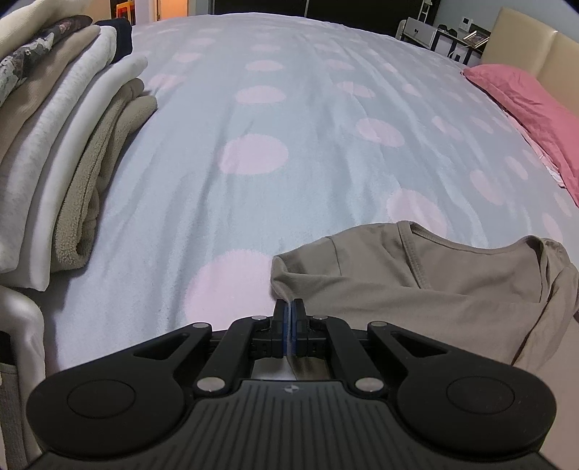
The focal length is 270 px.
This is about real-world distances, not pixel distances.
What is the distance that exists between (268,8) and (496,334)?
239.2 centimetres

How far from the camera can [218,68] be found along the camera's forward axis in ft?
1.343

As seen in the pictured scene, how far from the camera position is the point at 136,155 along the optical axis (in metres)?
0.244

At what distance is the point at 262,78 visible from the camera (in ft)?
1.296

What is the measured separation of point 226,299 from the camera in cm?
17.3

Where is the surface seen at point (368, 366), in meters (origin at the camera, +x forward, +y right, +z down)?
(0.066, 0.021, 0.035)

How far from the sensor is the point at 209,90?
348 mm

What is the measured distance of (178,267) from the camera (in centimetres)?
18.0

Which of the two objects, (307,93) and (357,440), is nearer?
(357,440)

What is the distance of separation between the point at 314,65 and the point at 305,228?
431 millimetres

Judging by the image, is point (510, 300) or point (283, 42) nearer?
point (510, 300)

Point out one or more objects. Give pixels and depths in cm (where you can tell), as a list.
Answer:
- bed (307, 127): 31.1 cm
- pink pillow (524, 97)

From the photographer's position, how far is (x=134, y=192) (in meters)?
0.215

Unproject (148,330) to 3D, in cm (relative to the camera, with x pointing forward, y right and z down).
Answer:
(15.0, -9.3, 5.8)

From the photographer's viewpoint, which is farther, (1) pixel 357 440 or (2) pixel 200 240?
(2) pixel 200 240

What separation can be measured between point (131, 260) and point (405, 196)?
0.260 metres

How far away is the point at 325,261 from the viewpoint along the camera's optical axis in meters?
0.186

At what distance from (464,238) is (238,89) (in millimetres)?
364
